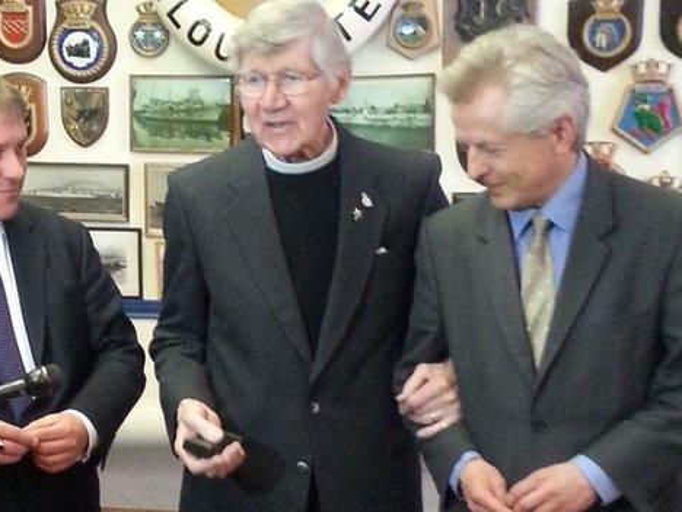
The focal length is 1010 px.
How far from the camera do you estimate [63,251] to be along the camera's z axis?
206 cm

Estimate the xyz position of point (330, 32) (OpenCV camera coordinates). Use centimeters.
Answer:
(-2, -39, 178)

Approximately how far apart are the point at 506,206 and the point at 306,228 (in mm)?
404

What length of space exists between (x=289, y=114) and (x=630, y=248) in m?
0.62

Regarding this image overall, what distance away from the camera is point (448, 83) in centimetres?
164

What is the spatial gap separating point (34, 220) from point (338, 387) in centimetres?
73

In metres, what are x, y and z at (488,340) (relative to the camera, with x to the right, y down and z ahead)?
(0.24, 0.14, 1.65)

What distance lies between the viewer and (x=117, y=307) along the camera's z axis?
83.3 inches

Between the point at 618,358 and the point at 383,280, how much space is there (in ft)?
1.53

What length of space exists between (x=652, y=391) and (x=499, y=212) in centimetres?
38

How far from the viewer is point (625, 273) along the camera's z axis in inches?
62.3

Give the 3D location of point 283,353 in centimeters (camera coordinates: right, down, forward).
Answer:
(-11, 18, 184)

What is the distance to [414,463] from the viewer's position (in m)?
1.99

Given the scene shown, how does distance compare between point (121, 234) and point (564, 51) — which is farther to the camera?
point (121, 234)

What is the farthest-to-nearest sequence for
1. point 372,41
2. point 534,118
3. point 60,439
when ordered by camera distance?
point 372,41 > point 60,439 > point 534,118

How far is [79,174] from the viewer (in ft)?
10.5

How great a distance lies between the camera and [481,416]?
1676mm

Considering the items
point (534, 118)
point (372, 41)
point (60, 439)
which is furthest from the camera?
point (372, 41)

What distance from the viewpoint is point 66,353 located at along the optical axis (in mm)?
2001

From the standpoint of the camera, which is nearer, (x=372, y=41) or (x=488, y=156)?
(x=488, y=156)

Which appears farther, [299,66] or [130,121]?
[130,121]

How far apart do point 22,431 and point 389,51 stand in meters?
1.64

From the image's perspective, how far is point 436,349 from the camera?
1.77 metres
